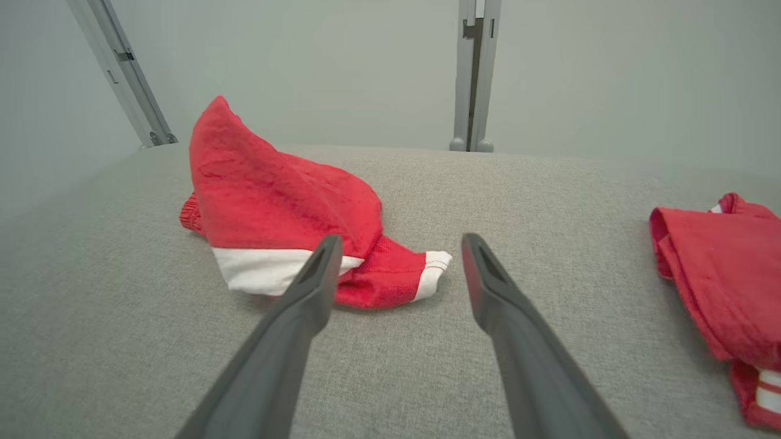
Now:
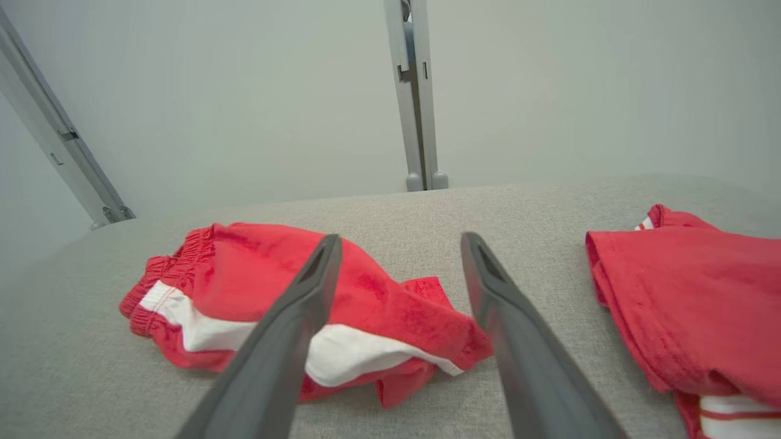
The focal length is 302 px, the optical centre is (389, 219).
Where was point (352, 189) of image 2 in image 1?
[393, 146]
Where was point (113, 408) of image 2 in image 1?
[178, 299]
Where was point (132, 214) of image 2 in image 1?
[176, 140]
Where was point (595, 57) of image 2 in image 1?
[679, 38]
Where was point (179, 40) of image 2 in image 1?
out of view
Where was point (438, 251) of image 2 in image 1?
[494, 206]
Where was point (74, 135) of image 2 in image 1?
[130, 56]
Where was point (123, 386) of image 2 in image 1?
[187, 282]
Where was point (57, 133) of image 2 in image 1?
[114, 52]
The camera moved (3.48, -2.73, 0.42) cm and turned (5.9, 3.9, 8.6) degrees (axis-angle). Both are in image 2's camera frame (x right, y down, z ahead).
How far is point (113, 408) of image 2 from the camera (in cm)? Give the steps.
Match in image 1: (178, 299)
Lens distortion: too large to triangulate
Depth ≈ 21.4 cm
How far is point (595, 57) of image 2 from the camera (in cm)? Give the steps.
Match in image 1: (679, 38)
Lens distortion: too large to triangulate
Depth ≈ 60.6 cm
